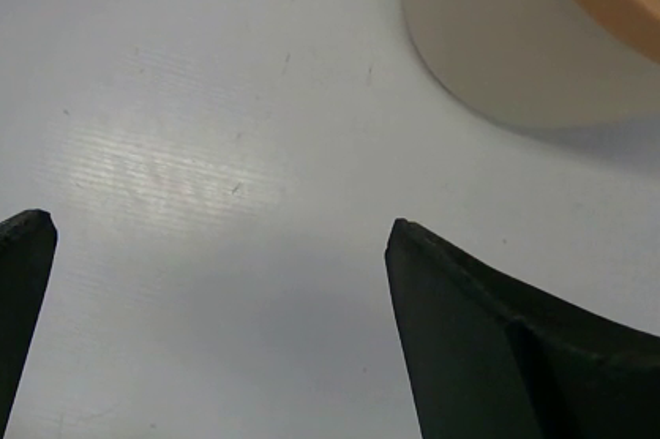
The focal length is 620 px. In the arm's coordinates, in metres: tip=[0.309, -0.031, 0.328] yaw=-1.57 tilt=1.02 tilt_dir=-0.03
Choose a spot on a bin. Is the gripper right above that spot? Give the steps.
Bin: at (529, 21)
Going straight down, the gripper lands at: (221, 237)
Offset right in the image ≈ 0.143 m
Offset up in the image ≈ 0.098 m
Image right, in the arm's axes = (cos(yaw), sin(yaw)) = (cos(-1.57), sin(-1.57)) = (0.001, -1.000)
Image up, in the arm's axes = (-sin(yaw), cos(yaw)) = (1.000, 0.001)
Move = offset right × image right + offset up × image up = 0.143 × (0.001, -1.000) + 0.098 × (1.000, 0.001) = (0.098, -0.143) m
Goal = tip + move = (0.309, -0.031) + (0.098, -0.143) = (0.407, -0.174) m
Distance to move = √(0.098² + (-0.143)²) = 0.173 m
Lined up (within 0.02 m)? 0.173 ≥ 0.02, so no
